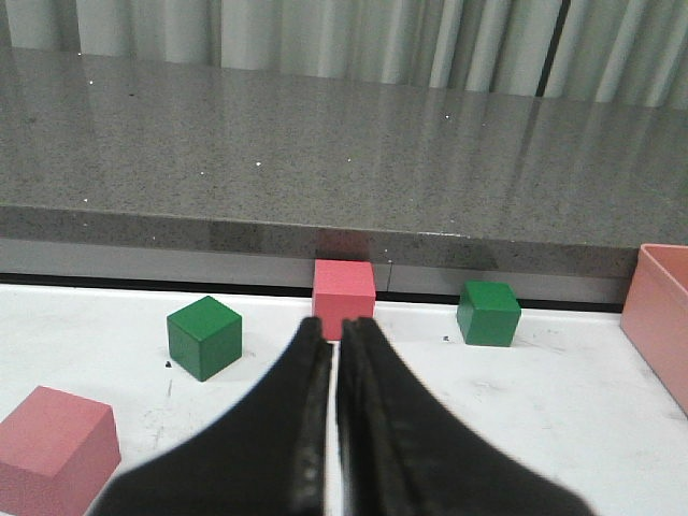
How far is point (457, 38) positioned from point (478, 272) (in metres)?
0.68

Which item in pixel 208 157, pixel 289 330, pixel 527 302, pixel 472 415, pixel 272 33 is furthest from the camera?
pixel 272 33

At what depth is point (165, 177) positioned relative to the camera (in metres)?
0.61

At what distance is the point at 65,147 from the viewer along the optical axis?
0.66 metres

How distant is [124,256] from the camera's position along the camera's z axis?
0.57m

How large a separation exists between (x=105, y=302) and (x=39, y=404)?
20.0 cm

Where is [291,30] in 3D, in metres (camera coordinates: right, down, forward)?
(-0.108, -0.414, 1.076)

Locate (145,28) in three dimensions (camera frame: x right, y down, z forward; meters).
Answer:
(-0.397, -0.410, 1.058)

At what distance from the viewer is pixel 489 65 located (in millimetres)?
1110

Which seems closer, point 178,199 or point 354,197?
point 178,199

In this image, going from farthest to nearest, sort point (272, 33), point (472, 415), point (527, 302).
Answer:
point (272, 33), point (527, 302), point (472, 415)

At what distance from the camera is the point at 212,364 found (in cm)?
47.5

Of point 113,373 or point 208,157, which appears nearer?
point 113,373

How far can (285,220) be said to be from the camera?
0.55 meters

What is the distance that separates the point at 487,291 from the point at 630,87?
844 millimetres

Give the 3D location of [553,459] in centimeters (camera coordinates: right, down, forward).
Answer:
(17.2, 18.6, 44.0)

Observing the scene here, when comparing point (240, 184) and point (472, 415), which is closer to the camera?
point (472, 415)

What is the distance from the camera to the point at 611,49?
109.2cm

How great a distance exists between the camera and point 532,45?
108.2cm

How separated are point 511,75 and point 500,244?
2.233ft

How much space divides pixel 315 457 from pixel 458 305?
53.4cm

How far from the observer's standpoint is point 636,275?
567 mm

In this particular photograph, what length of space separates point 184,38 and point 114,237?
0.64 metres
